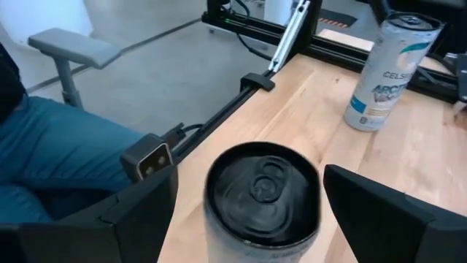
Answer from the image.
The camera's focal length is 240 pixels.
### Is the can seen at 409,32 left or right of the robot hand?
Right, that's it.

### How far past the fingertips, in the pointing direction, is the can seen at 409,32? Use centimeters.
18.2 cm ahead.

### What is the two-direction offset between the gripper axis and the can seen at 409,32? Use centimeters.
The gripper should go 18.4 cm to the right and 6.9 cm up.

